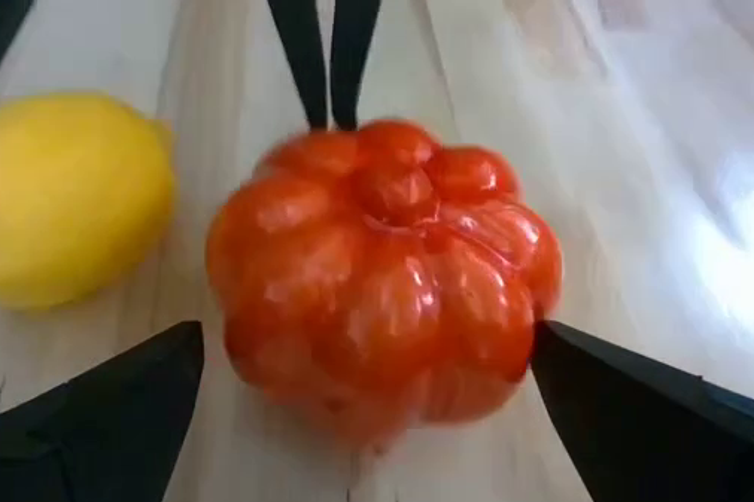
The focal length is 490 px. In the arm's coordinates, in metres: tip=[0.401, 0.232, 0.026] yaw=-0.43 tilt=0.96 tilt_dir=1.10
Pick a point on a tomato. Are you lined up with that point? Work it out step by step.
Tomato: at (380, 268)
Going straight down, the gripper lands at: (381, 349)
Error right in the image ≈ -0.003 m
Error up in the image ≈ 0.005 m
Image right, in the arm's axes = (cos(yaw), sin(yaw)) = (cos(-0.43), sin(-0.43)) = (0.909, -0.417)
Image up, in the arm's axes = (-sin(yaw), cos(yaw)) = (0.417, 0.909)
Move = error right × image right + error up × image up = -0.003 × (0.909, -0.417) + 0.005 × (0.417, 0.909) = (-0.001, 0.006) m
Goal = tip + move = (0.401, 0.232) + (-0.001, 0.006) = (0.400, 0.238) m
Distance to move = √((-0.001)² + 0.006²) = 0.006 m
Lined up (within 0.02 m)? 0.006 < 0.02, so yes
